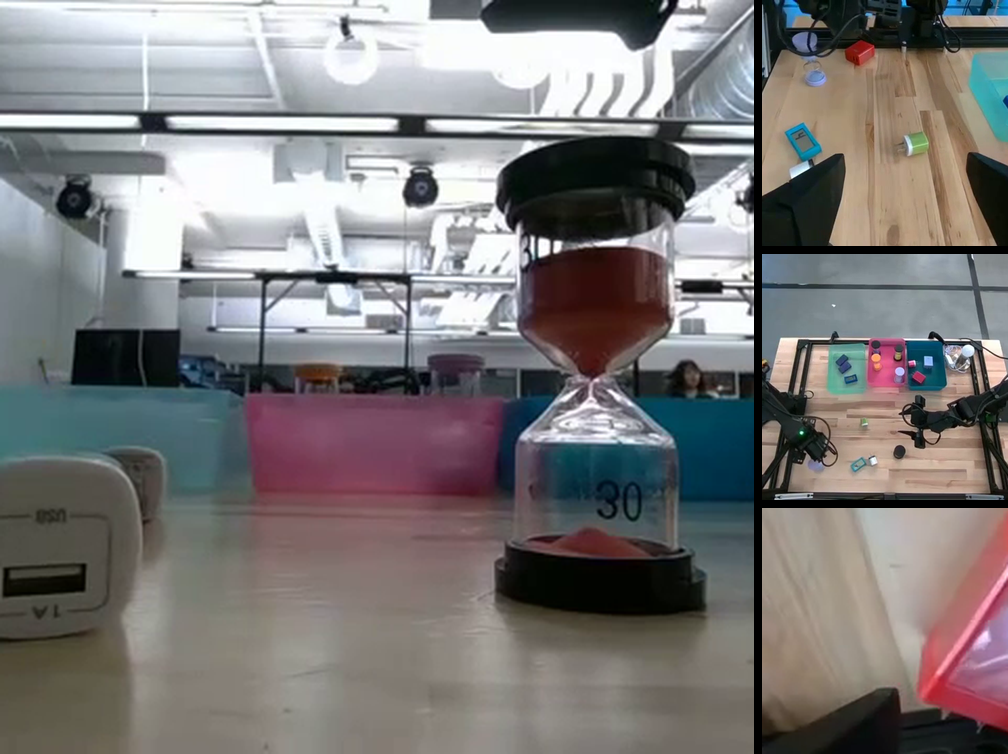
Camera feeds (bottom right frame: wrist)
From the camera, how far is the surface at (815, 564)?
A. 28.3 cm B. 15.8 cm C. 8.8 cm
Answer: B
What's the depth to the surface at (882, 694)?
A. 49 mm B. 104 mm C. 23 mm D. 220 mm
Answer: B
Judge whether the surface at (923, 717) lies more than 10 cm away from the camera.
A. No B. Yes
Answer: B
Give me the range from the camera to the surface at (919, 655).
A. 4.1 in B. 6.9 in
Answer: B
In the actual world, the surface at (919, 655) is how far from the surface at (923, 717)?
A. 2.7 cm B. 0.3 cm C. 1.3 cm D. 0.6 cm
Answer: A
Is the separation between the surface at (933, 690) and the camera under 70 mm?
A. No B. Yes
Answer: A
